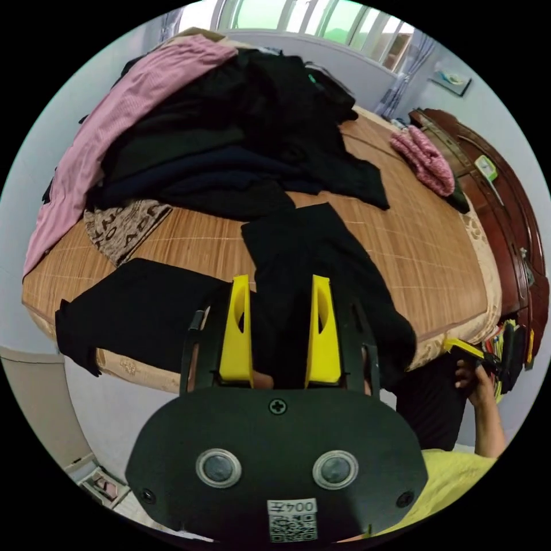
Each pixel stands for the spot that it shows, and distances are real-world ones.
how far between the spot at x=172, y=332 and the spot at x=134, y=265
A rough figure will do. It's about 18 centimeters.
Is the spot at x=238, y=169 nearer to the point the photo was taken from than the spot at x=172, y=332? No.
How much distance separates the camera from the spot at x=134, y=265? A rough figure will do. Maybe 28 centimeters.
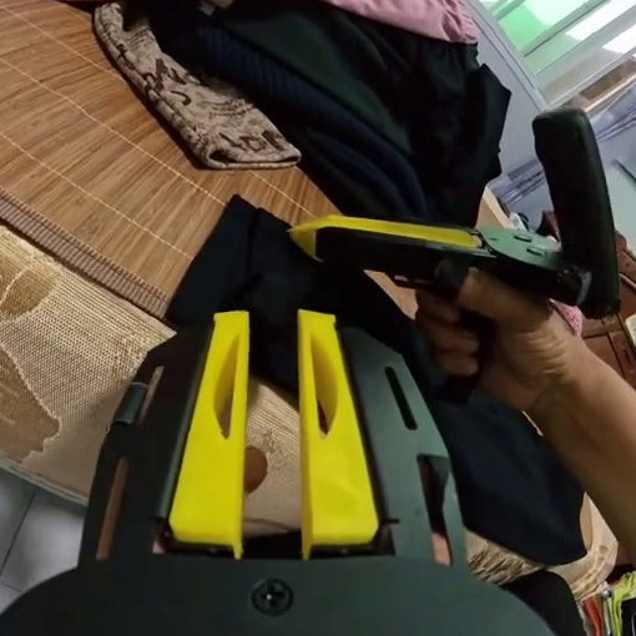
how far between the spot at x=181, y=297 and the spot at x=136, y=70
A rough figure will do. It's about 31 centimeters.
Is the spot at x=181, y=297 nearer to the point the photo was taken from than the spot at x=193, y=190? Yes.
How much distance separates the camera from the spot at x=76, y=200? A rough figure will do. Maybe 22 centimeters.
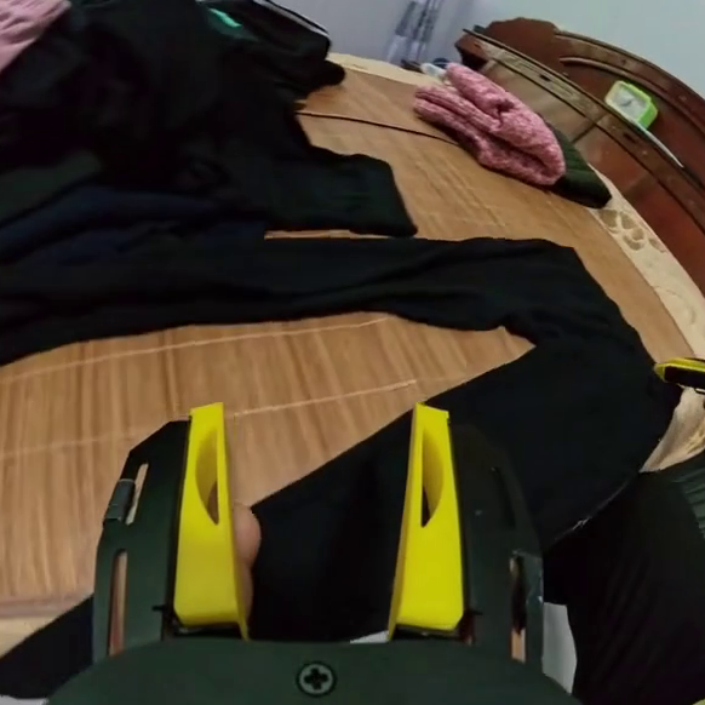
how far between the spot at x=402, y=235 and the spot at x=208, y=212
A rough figure will do. It's about 33 centimeters.
Is the spot at x=572, y=196 nearer to the point the photo was taken from than the spot at x=208, y=212? No.
How much distance separates the camera from the spot at x=402, y=235? A rough figure will do. Maybe 60 centimeters.
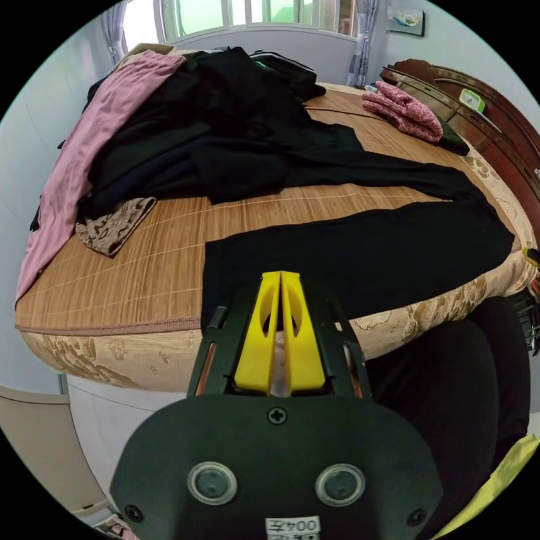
how far between the spot at x=295, y=224 and the spot at x=160, y=303
A rough figure will do. It's about 30 centimeters.
Is the spot at x=132, y=231 nearer to the point the photo was taken from than the spot at x=385, y=156? Yes.
How much distance separates the camera from the spot at x=325, y=219? A rough figure will do. Maybe 37 centimeters.
